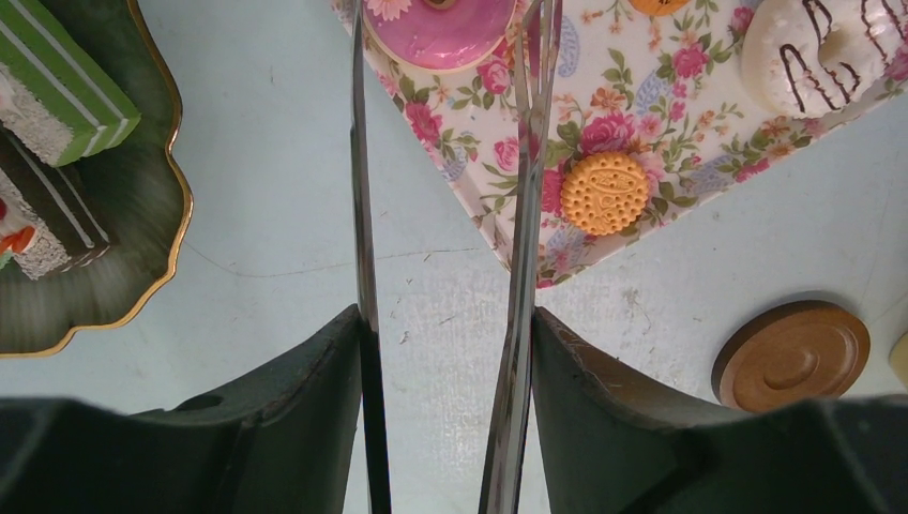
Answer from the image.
Prompt: Would the centre of the photo get closer to the green cake at pixel x=67, y=111 if the green cake at pixel x=67, y=111 were nudged slightly leftward?
Response: no

Prompt: Which side of the frame, left or right, is free of the green cake at pixel x=67, y=111?
Response: right

